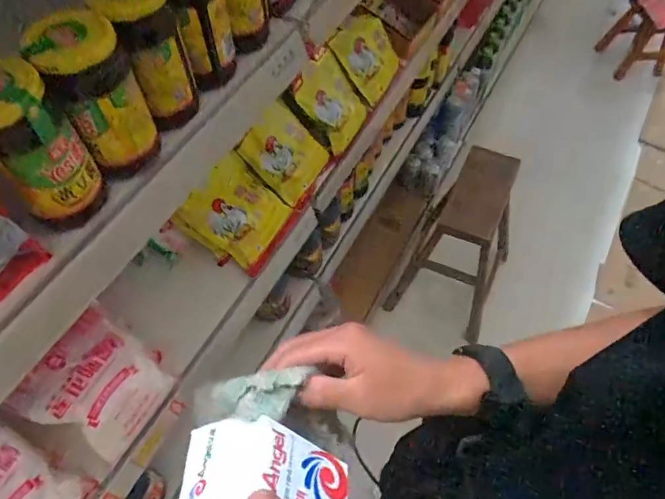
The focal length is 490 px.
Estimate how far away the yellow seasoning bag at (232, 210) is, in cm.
80.4
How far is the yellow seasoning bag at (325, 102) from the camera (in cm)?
90.2
